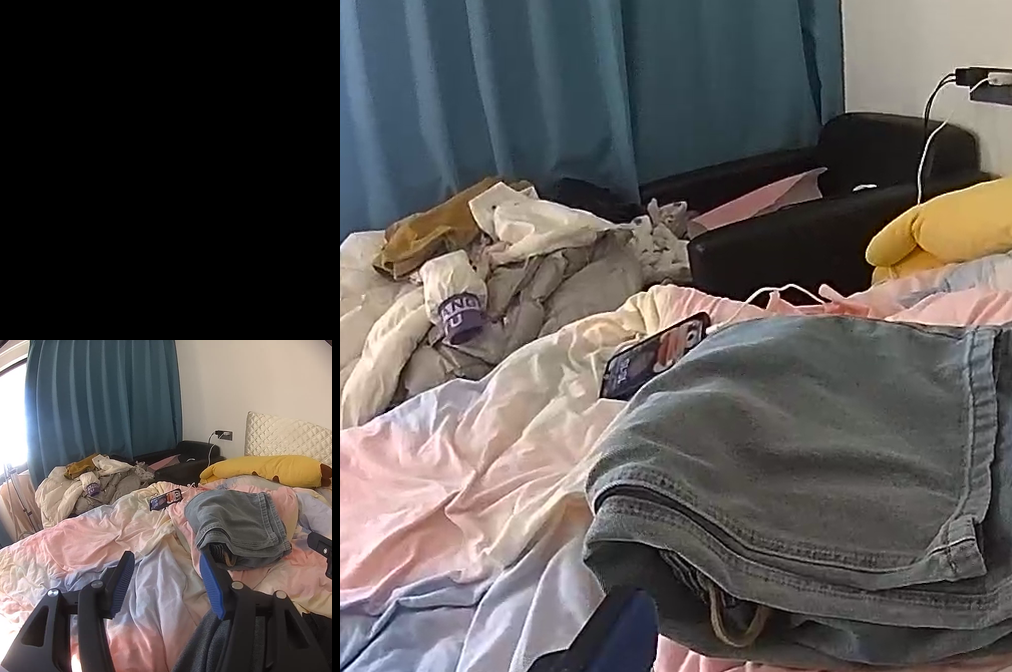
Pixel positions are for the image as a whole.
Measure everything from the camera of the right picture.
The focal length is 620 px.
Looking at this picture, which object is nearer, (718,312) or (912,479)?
(912,479)

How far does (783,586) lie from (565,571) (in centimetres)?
20.7

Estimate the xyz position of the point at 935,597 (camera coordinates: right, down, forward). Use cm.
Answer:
(13.7, 14.2, 29.1)

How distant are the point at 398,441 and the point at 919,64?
4.786ft

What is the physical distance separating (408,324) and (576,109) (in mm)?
762

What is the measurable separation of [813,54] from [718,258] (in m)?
1.022

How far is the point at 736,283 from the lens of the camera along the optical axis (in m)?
1.142

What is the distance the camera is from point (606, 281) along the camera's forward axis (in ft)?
4.159

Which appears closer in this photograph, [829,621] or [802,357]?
[829,621]

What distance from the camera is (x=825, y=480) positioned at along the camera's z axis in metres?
0.356

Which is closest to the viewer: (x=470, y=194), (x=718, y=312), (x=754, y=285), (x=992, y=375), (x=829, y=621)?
(x=829, y=621)

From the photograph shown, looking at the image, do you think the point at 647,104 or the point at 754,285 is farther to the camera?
the point at 647,104

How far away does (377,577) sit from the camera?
0.523m

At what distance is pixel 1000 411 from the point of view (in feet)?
1.188

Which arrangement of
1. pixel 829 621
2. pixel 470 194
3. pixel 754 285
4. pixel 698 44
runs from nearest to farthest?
pixel 829 621 → pixel 754 285 → pixel 470 194 → pixel 698 44

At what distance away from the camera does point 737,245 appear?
113.9cm

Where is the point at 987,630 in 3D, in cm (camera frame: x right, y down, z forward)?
(16.8, 16.4, 28.3)

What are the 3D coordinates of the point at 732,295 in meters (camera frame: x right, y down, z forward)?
(0.104, -0.075, 1.144)

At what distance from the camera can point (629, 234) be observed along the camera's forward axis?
137.0 cm

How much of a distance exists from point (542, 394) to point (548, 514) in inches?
10.45

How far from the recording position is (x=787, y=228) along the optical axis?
1147 millimetres

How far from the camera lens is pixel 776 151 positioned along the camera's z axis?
1.857 meters

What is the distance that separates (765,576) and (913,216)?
840 millimetres
